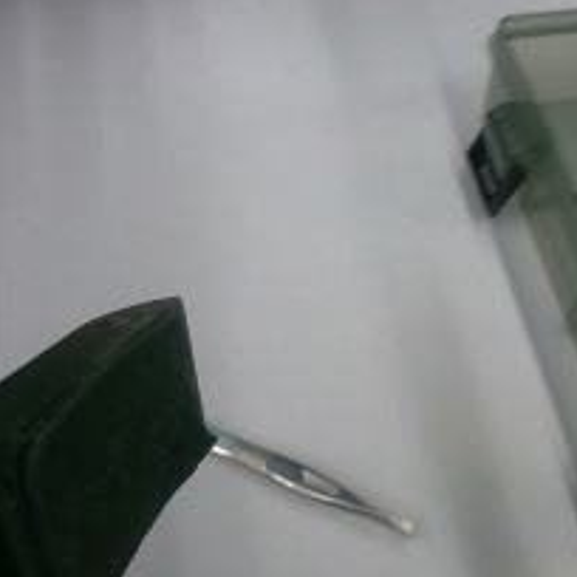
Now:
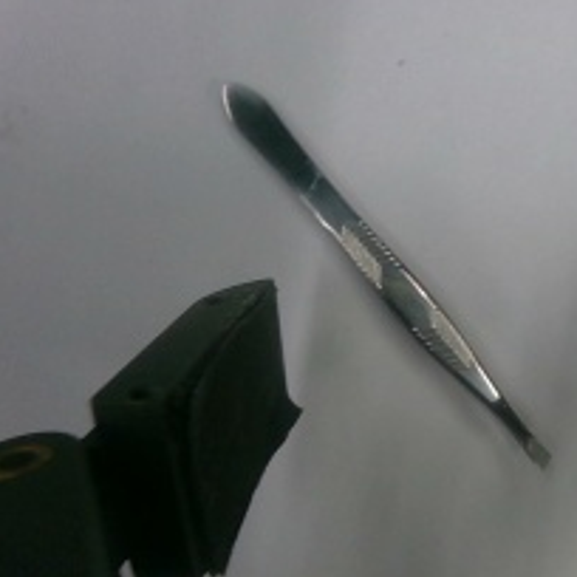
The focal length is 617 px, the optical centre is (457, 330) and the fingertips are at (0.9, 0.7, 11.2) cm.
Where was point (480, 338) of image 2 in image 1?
[342, 475]
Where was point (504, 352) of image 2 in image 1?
[362, 476]
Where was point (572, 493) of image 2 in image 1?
[445, 544]
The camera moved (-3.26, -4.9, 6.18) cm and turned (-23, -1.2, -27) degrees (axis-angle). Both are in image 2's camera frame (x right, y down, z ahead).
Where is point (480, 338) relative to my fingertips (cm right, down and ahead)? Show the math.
Match in image 1: (342, 475)
Lens distortion: small
Without the rotation = (342, 475) rotated by (23, 1.2, 27) degrees = (359, 167)
Shift in y = 167 - 338 = -171 px
Pixels from centre = 167 - 330 = -163 px
Depth = (focal length * move down - pixels from centre * move ahead) / shift = (617 * (-4.9) - (-163) * 6.18) / (-171) = (-3023.3 - (-1007.34)) / (-171) = -2015.96 / (-171) = 11.8 cm
Right of the camera = (x - centre x) * depth / focal length = (480 - 457) * 11.8 / 617 = 0.4 cm
Down from the camera = (y - centre y) * depth / focal length = (338 - 330) * 11.8 / 617 = 0.2 cm
Offset = (right, down, depth) - fingertips = (0.4, 0.2, 11.8) - (0.9, 0.7, 11.2) = (-0.5, -0.5, 0.6) cm
Between the fingers? maybe
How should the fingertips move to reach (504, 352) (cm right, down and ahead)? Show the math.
Match in image 1: (362, 476)
Lens distortion: small
Without the rotation = (362, 476) rotated by (23, 1.2, 27) degrees = (377, 177)
Shift in y = 177 - 352 = -175 px
Pixels from centre = 177 - 330 = -153 px
Depth = (focal length * move down - pixels from centre * move ahead) / shift = (617 * (-4.9) - (-153) * 6.18) / (-175) = (-3023.3 - (-945.54)) / (-175) = -2077.76 / (-175) = 11.9 cm
Right of the camera = (x - centre x) * depth / focal length = (504 - 457) * 11.9 / 617 = 0.9 cm
Down from the camera = (y - centre y) * depth / focal length = (352 - 330) * 11.9 / 617 = 0.4 cm
Offset = (right, down, depth) - fingertips = (0.9, 0.4, 11.9) - (0.9, 0.7, 11.2) = (0.0, -0.3, 0.7) cm
Between the fingers? maybe
